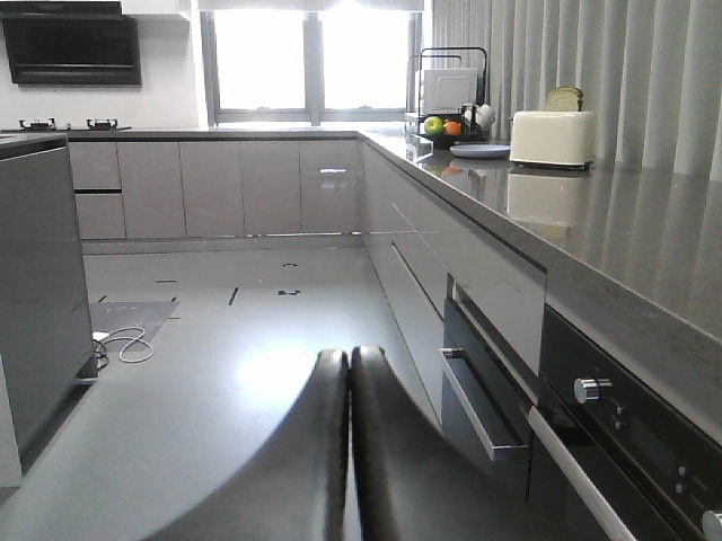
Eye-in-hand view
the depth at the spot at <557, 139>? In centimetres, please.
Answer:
about 157.0 cm
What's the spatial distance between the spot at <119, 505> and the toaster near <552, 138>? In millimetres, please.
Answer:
about 1526 mm
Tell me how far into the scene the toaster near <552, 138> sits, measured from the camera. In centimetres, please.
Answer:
about 157.9 cm
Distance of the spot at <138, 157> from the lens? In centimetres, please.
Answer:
about 380.4 cm
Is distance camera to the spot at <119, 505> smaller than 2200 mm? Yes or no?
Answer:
yes
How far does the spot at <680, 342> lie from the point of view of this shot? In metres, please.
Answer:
about 0.531 m
